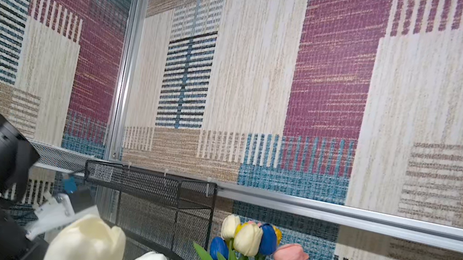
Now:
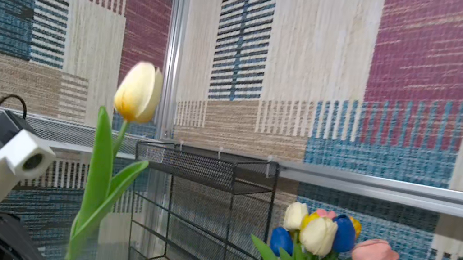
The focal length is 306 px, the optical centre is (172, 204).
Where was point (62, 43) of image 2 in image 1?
[15, 61]
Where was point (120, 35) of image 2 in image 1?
[74, 60]
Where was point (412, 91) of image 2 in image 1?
[317, 130]
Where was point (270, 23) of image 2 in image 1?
[210, 66]
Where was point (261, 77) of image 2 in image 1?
[202, 110]
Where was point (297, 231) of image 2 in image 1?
[232, 239]
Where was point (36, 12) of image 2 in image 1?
out of view
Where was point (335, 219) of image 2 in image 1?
[261, 226]
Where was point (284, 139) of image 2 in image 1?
[221, 164]
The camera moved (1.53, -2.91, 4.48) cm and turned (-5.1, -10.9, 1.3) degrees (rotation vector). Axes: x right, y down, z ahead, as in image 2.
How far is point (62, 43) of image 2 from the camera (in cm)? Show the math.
In image 1: (15, 61)
Lens distortion: small, but non-square pixels can throw off triangulation
Estimated depth ≈ 68.5 cm
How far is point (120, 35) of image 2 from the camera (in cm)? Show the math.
In image 1: (74, 60)
Lens distortion: small, but non-square pixels can throw off triangulation
Estimated depth ≈ 76.2 cm
